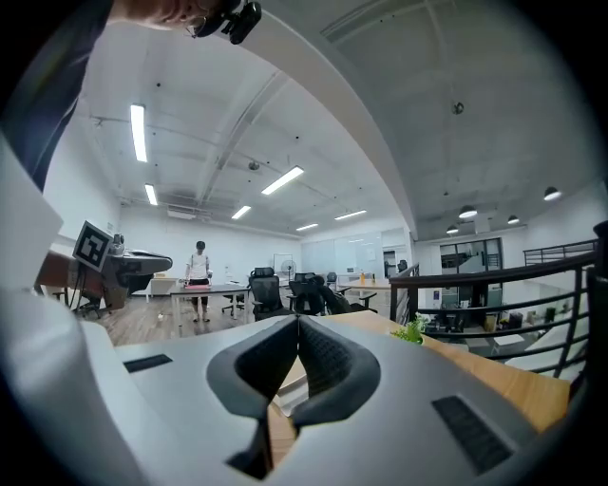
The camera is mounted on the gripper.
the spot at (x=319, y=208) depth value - 562.2 centimetres
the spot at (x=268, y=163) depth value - 312.3 centimetres
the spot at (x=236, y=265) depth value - 516.0 centimetres
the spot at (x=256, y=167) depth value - 221.9 centimetres
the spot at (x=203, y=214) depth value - 438.8 centimetres
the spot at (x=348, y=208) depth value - 555.5 centimetres
